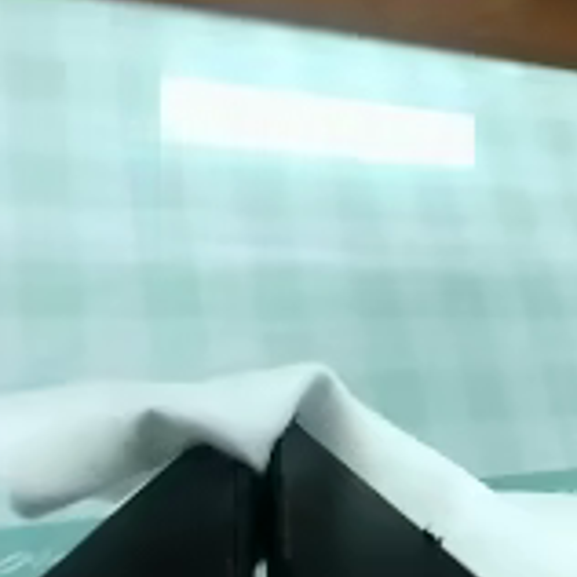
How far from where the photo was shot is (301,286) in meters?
0.597

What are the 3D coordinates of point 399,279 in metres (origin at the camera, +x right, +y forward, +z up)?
(0.081, 0.638, 0.007)

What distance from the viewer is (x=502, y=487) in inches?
23.71

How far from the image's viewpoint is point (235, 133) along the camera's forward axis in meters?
0.625

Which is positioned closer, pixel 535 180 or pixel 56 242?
pixel 56 242

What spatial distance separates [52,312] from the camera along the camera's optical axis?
51.1 centimetres

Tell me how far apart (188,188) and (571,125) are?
392mm

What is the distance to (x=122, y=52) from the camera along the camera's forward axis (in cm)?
60.9

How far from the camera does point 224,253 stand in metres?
0.581

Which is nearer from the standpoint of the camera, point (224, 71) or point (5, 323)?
point (5, 323)

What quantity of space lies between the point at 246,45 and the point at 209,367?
261 mm

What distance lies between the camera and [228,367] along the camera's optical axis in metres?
0.546

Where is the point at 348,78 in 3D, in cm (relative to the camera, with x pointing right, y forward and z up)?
(4.7, 69.7, 16.6)

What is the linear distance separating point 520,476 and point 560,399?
79mm

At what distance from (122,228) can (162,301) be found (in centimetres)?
5.4

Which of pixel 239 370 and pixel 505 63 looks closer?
pixel 239 370

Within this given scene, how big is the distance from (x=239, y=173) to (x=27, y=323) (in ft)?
0.622

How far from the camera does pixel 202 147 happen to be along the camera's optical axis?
608mm

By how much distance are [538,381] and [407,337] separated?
0.115 m

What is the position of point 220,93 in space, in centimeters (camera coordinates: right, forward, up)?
(-4.9, 63.4, 14.1)

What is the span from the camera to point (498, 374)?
2.110 feet
